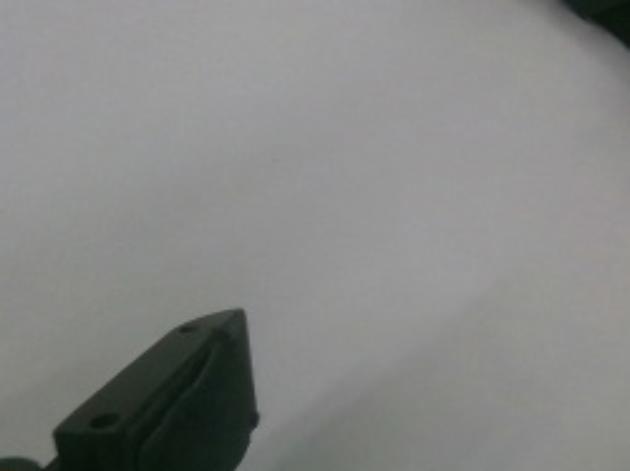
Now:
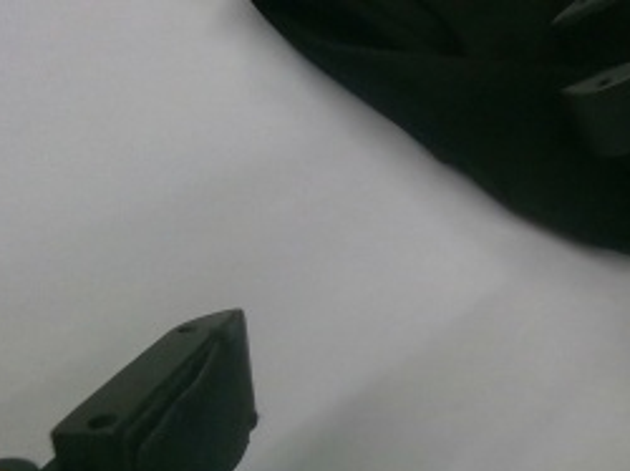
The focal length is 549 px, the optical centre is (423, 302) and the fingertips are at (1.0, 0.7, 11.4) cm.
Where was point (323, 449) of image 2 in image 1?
[323, 440]
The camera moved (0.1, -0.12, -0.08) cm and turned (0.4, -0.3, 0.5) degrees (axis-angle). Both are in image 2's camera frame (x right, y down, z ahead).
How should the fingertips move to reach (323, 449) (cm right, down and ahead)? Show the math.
In image 1: (323, 440)
Lens distortion: small
Corrected for the turn = (323, 440) rotated by (-0.4, 0.3, -0.5) degrees = (327, 445)
Parallax in x = 327 - 323 = 4 px, too small to triangulate
Depth: about 13.4 cm
Right of the camera = (x - centre x) * depth / focal length = (323 - 423) * 13.4 / 549 = -2.4 cm
Down from the camera = (y - centre y) * depth / focal length = (449 - 302) * 13.4 / 549 = 3.6 cm
Offset = (right, down, depth) - fingertips = (-2.4, 3.6, 13.4) - (1.0, 0.7, 11.4) = (-3.4, 2.9, 2.0) cm
Between the fingers? no
